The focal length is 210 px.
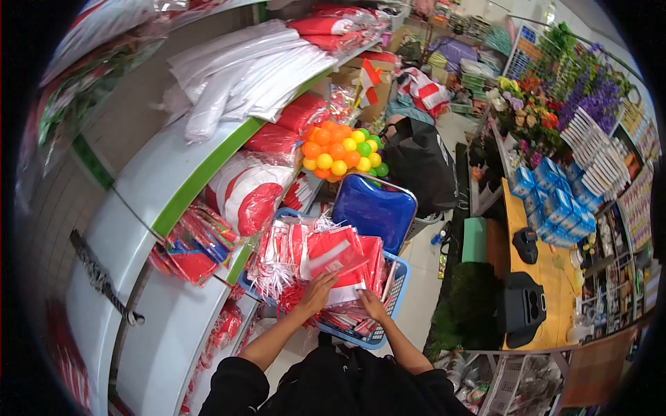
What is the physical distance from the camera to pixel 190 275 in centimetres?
49.5

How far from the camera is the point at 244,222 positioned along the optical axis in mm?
597

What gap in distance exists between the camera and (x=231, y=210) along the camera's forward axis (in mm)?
591

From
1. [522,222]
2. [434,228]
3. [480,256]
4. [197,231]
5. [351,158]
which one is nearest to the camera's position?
[197,231]

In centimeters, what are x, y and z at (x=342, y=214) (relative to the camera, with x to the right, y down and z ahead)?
(0.4, 2.1, 93.3)

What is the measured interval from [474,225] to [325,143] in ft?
4.397

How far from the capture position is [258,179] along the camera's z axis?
0.637 meters

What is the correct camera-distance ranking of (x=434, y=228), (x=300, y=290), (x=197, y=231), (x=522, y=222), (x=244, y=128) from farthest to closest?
(x=434, y=228)
(x=522, y=222)
(x=300, y=290)
(x=197, y=231)
(x=244, y=128)

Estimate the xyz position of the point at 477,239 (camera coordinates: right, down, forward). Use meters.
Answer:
(1.002, 0.220, 1.333)

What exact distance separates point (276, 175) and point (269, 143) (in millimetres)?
146

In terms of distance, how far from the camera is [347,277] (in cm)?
75.1

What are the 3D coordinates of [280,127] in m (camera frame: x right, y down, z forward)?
(-0.229, -0.307, 0.738)

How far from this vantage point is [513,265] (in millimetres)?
775

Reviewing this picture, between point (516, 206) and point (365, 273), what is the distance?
1038 mm

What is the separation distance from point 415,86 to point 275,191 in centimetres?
203.0

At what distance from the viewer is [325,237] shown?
2.755 ft

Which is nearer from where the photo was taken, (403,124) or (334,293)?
(334,293)

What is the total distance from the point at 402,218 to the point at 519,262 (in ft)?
2.266

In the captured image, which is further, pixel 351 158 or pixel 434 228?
pixel 434 228

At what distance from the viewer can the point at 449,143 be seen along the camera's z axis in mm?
2340

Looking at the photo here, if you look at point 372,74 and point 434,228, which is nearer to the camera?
point 372,74

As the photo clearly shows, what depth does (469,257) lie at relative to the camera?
127.7 cm

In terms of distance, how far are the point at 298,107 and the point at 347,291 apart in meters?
0.730
